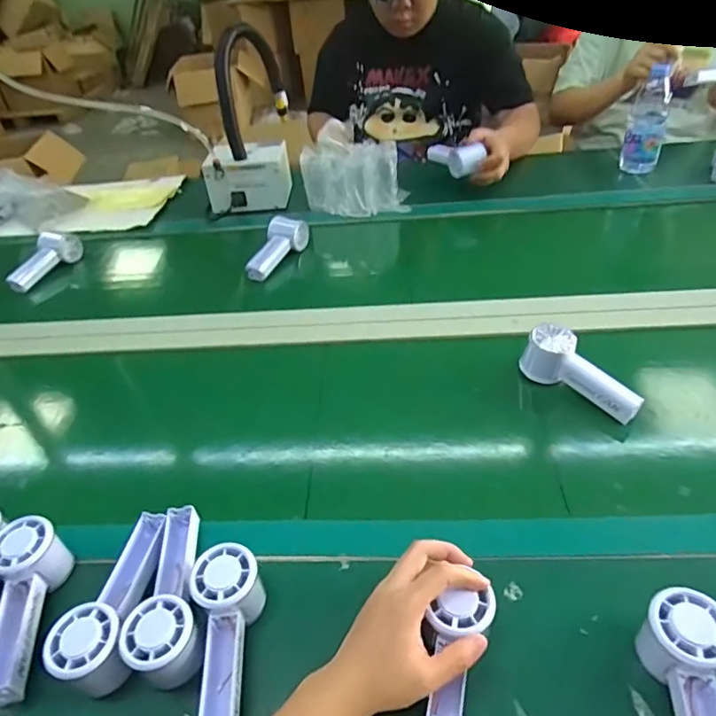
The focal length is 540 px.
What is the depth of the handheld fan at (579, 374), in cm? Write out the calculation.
Endpoints: (526, 345), (643, 402)
Physical span ≈ 16.1 cm
Apparent span = sqrt((643 - 526)^2 + (402 - 345)^2) = 130 px
Distance = focal length * physical span / apparent span = 540 * 16.1 / 130 = 66.9 cm
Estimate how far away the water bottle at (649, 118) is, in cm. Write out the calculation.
Endpoints: (661, 62), (634, 174)
Physical span ≈ 23.6 cm
Apparent span = sqrt((661 - 634)^2 + (174 - 62)^2) = 115 px
Distance = focal length * physical span / apparent span = 540 * 23.6 / 115 = 110.8 cm
